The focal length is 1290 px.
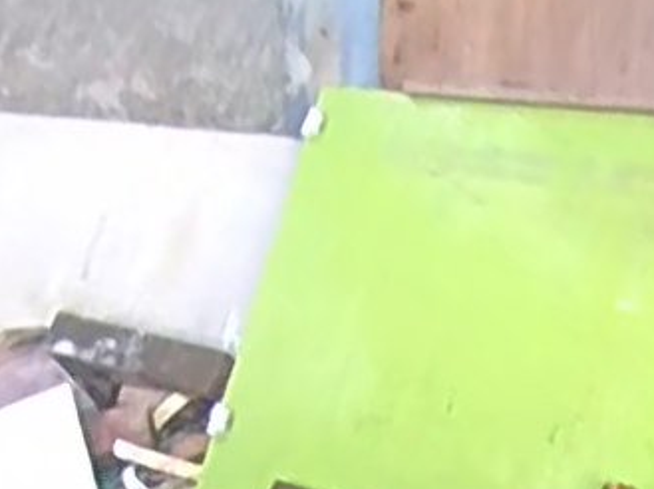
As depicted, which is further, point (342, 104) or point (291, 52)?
point (291, 52)

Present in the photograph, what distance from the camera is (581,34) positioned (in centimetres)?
161.5

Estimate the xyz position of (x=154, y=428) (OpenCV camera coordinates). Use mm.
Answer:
(-240, 256, 1846)

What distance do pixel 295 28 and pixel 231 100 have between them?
165 millimetres

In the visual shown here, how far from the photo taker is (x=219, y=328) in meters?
2.055

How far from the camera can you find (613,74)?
5.256 feet

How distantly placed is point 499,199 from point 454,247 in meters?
0.085

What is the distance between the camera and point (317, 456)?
1.620 m

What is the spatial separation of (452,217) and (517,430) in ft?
1.066

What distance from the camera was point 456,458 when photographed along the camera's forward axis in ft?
4.823

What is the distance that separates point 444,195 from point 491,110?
0.423 ft

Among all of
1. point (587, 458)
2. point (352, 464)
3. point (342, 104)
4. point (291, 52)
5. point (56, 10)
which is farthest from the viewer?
point (56, 10)

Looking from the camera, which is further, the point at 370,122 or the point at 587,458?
the point at 370,122

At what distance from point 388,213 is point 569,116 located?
0.268 metres

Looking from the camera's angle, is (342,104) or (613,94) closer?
(613,94)

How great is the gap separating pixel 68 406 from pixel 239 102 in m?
0.536

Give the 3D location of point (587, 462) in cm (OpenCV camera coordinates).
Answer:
(28.7, 24.0, 141.7)

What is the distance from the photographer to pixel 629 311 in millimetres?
1476

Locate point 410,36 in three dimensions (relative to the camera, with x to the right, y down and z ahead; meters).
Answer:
(0.111, -0.278, 1.721)

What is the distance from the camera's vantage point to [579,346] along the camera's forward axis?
1472mm

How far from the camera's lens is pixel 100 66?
2.174m

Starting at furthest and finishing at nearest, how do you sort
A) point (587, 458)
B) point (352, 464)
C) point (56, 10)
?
point (56, 10) > point (352, 464) > point (587, 458)

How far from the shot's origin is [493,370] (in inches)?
59.30
